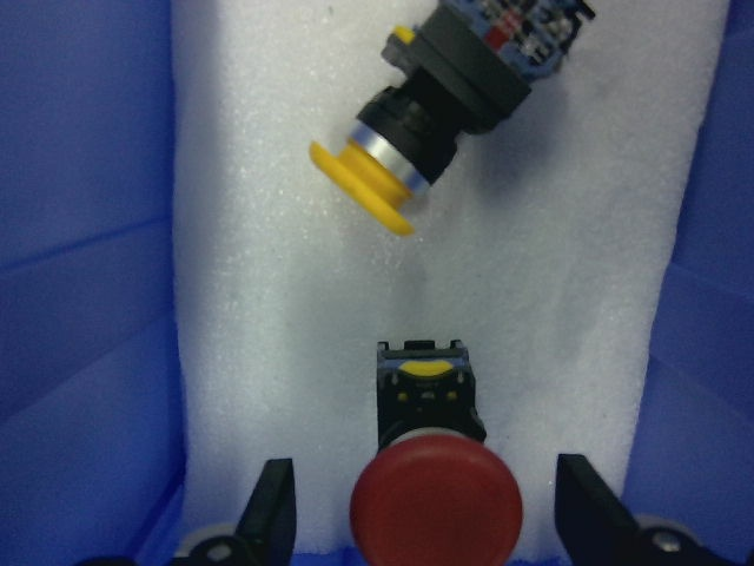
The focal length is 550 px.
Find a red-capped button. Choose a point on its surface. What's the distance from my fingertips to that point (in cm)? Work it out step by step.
Where the fingertips would meet: pixel (422, 481), depth ≈ 16.0 cm
Red-capped button: pixel (436, 501), depth ≈ 11.6 cm
Ahead = object depth - fingertip depth = 11.6 - 16.0 = -4.4 cm
Right of the fingertips ≈ 0.0 cm
Down from the fingertips ≈ -1.1 cm
Total distance = √(ahead² + right² + down²) = √((-4.4)² + 0.0² + (-1.1)²) = 4.5 cm
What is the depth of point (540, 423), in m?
0.196
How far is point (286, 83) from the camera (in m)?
0.173
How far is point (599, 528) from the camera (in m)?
0.121
